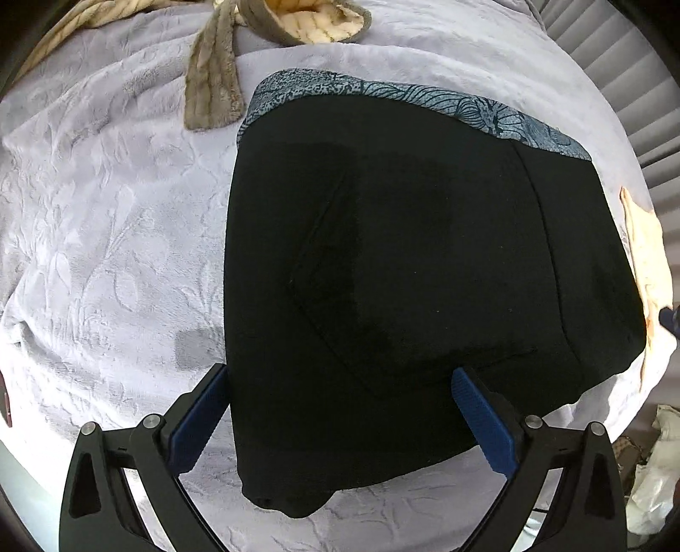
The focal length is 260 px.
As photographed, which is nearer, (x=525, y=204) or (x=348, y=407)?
(x=348, y=407)

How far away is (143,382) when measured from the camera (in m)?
0.12

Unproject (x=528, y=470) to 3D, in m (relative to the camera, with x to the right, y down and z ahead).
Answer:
(0.047, 0.046, 0.041)

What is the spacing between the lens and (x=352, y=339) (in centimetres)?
10.8

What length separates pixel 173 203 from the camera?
139 millimetres

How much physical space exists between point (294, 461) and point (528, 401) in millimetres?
139

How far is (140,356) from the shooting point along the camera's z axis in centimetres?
12.4

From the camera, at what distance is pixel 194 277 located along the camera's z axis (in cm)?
13.8

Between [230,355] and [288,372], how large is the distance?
0.084ft

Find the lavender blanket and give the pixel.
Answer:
(106, 234)

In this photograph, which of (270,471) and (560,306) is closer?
(270,471)

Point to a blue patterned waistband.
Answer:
[383,91]

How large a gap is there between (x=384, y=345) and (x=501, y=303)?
76mm

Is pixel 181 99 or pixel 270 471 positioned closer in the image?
pixel 270 471

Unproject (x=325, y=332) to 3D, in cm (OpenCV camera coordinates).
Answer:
(-0.7, 1.7, 10.6)

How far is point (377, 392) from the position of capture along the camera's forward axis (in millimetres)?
107

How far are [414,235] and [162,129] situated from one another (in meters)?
0.20

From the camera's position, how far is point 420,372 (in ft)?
0.37

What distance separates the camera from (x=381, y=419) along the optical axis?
105mm
